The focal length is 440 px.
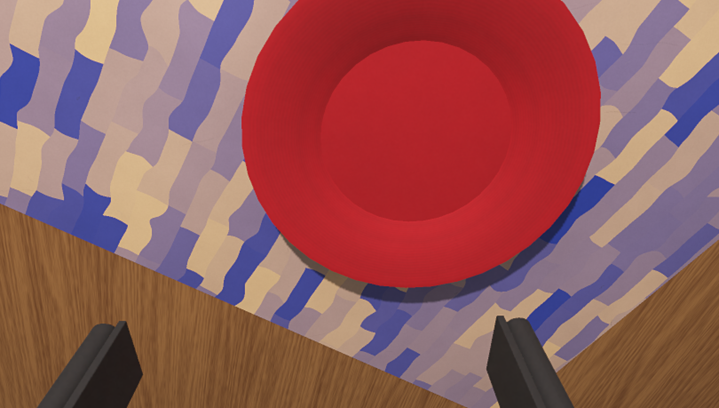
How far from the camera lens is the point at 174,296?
28.4cm

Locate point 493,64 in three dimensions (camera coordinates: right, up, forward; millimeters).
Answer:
(63, 65, 210)

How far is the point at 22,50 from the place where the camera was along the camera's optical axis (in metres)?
0.209

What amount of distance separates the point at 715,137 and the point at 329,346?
25.5 cm

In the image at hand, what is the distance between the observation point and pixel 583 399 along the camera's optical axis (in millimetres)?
334

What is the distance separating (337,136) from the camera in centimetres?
22.7

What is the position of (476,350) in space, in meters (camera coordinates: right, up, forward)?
(0.081, -0.101, 0.308)

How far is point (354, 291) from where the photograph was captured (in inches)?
11.09

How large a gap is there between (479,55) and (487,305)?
6.25 inches

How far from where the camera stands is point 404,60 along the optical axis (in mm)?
209

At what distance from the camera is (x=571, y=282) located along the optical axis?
0.279 metres

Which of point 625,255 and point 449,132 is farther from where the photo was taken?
point 625,255

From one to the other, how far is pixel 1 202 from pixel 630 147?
0.347m

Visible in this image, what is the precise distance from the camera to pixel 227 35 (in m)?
0.207

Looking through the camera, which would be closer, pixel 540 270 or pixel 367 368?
pixel 540 270

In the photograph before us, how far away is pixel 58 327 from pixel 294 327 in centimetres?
15.9

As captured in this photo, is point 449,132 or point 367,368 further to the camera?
point 367,368
